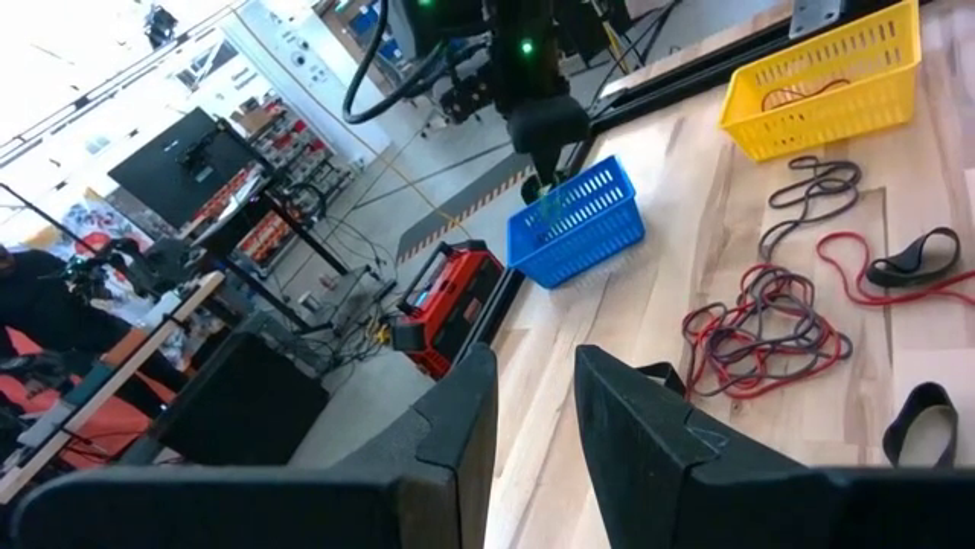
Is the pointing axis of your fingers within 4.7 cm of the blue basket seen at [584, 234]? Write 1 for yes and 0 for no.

0

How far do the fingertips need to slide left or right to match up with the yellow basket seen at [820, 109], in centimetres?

27.0 to the right

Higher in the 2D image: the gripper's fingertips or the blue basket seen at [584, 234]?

the blue basket seen at [584, 234]

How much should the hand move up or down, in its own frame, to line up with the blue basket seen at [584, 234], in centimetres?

7.4 down

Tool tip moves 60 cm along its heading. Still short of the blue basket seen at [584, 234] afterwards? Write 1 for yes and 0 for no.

0

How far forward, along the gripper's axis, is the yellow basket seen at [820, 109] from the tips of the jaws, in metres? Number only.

0.348

